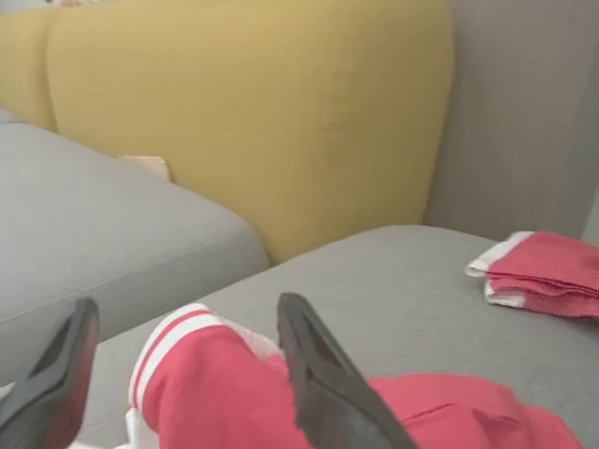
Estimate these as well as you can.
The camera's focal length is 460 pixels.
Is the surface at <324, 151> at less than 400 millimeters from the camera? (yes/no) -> No.
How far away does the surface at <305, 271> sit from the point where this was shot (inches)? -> 20.9 inches.
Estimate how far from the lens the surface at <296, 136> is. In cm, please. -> 71.1 centimeters.
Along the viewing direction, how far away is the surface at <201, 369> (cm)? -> 16.2 centimeters.
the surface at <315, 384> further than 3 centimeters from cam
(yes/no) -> Yes.
